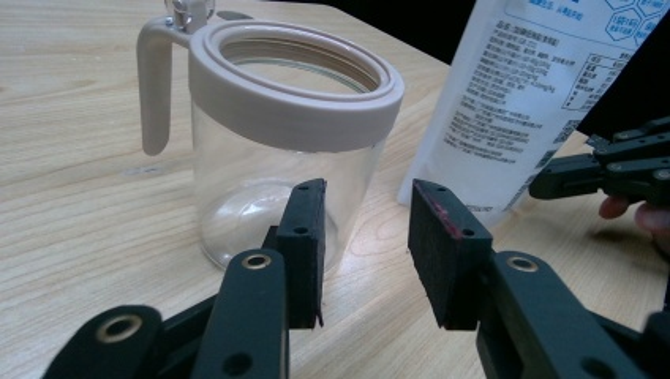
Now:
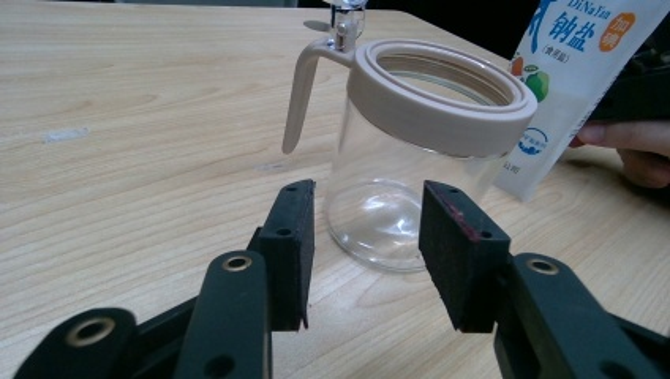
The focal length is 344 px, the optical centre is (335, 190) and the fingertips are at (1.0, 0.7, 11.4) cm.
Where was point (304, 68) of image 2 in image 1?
[147, 52]
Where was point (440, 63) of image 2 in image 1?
[308, 48]
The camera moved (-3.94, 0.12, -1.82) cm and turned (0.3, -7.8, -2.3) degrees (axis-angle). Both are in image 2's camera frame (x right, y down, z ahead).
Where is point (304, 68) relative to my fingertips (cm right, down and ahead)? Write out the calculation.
Match in image 1: (147, 52)
Lens distortion: small
Without the rotation = (147, 52) rotated by (-0.3, 7.8, 2.3) degrees = (209, 56)
Disparity in x = 209 - 304 = -95 px
Pixels from centre = 209 - 335 = -126 px
Depth = (focal length * move right - pixels from centre * move ahead) / disparity = (344 * (-3.94) - (-126) * (-1.82)) / (-95) = (-1355.36 - 229.32) / (-95) = -1584.68 / (-95) = 16.7 cm
Right of the camera = (x - centre x) * depth / focal length = (304 - 335) * 16.7 / 344 = -1.5 cm
Down from the camera = (y - centre y) * depth / focal length = (68 - 190) * 16.7 / 344 = -5.9 cm
Offset = (right, down, depth) - fingertips = (-1.5, -5.9, 16.7) - (1.0, 0.7, 11.4) = (-2.5, -6.6, 5.3) cm
Between the fingers? no
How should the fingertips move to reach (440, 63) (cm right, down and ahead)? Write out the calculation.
Match in image 1: (308, 48)
Lens distortion: small
Without the rotation = (308, 48) rotated by (-0.3, 7.8, 2.3) degrees = (361, 50)
Disparity in x = 361 - 440 = -79 px
Pixels from centre = 361 - 335 = 26 px
Depth = (focal length * move right - pixels from centre * move ahead) / disparity = (344 * (-3.94) - 26 * (-1.82)) / (-79) = (-1355.36 - (-47.32)) / (-79) = -1308.04 / (-79) = 16.6 cm
Right of the camera = (x - centre x) * depth / focal length = (440 - 335) * 16.6 / 344 = 5.1 cm
Down from the camera = (y - centre y) * depth / focal length = (63 - 190) * 16.6 / 344 = -6.1 cm
Offset = (right, down, depth) - fingertips = (5.1, -6.1, 16.6) - (1.0, 0.7, 11.4) = (4.1, -6.8, 5.2) cm
Between the fingers? no
